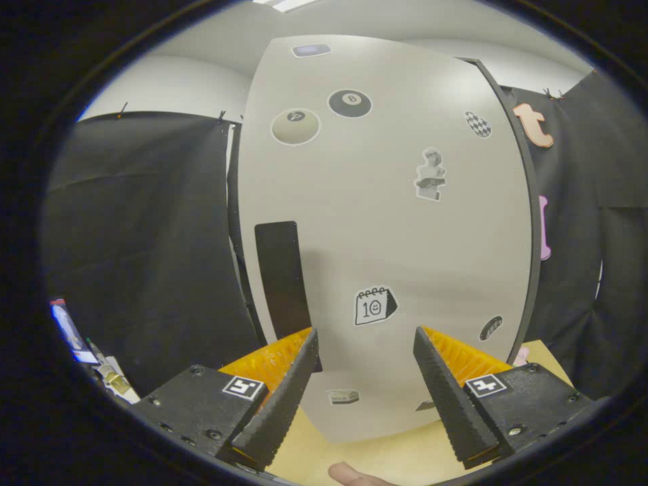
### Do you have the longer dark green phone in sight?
nope

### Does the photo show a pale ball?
yep

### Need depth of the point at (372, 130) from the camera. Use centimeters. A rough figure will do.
19

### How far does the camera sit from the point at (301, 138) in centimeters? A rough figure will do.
18

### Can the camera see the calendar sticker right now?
yep

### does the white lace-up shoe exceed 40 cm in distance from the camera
white lace-up shoe not found

